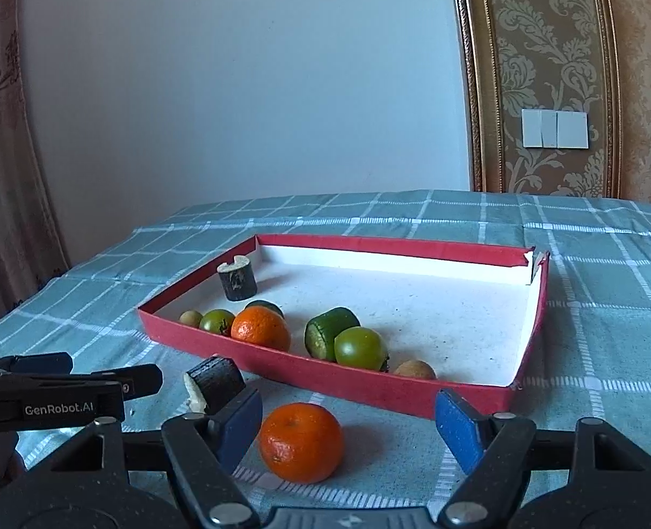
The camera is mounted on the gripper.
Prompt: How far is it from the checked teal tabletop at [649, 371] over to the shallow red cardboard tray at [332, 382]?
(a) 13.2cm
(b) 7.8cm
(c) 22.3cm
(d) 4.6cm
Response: (c)

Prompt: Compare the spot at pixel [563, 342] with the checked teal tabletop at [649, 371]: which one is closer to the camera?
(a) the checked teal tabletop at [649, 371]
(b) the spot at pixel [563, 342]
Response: (a)

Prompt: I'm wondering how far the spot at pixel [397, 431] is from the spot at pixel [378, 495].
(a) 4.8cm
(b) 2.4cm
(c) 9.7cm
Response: (a)

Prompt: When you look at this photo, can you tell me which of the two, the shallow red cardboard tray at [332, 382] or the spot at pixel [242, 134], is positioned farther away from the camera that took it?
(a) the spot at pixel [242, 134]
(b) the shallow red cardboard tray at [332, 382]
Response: (a)

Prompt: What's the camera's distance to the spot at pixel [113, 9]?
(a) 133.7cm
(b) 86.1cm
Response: (b)

